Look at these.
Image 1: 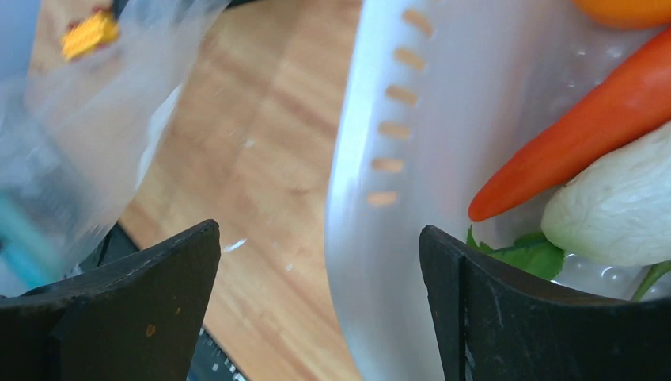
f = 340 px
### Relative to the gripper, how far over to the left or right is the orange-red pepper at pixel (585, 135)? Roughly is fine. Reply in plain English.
From here, 118 millimetres right.

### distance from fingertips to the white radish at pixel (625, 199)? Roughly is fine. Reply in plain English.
Around 122 millimetres to the white radish at pixel (625, 199).

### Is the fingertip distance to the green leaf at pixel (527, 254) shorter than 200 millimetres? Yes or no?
yes

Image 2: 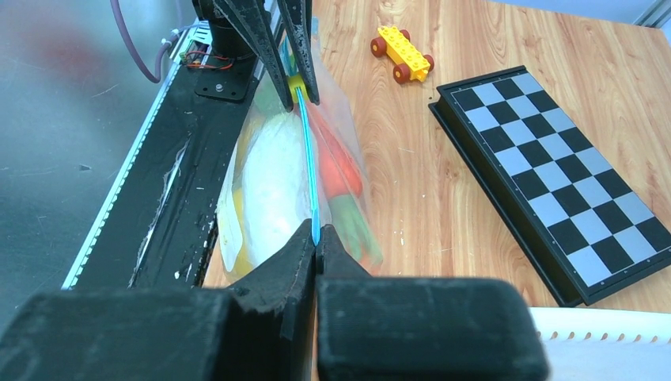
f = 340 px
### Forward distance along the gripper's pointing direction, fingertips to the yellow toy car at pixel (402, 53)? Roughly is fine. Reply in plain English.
About 405 millimetres.

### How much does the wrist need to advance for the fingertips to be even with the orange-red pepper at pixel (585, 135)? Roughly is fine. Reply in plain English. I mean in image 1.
32 millimetres forward.

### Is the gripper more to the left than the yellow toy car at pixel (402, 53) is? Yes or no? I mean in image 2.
yes

